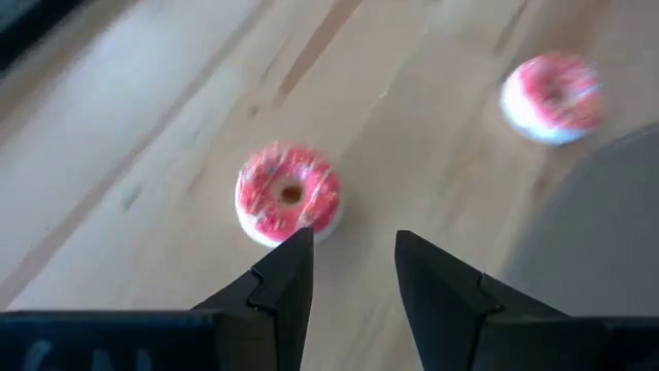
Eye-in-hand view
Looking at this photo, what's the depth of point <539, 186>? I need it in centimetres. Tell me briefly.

Estimated at 17.1 cm.

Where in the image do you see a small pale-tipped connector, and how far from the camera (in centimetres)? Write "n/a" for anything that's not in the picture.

n/a

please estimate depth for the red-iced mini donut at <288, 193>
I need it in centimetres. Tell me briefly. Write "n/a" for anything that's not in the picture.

Roughly 15.2 cm from the viewpoint.

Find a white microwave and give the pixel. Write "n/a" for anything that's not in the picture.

n/a

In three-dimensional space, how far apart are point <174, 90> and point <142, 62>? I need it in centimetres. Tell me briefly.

3.0 cm or so.

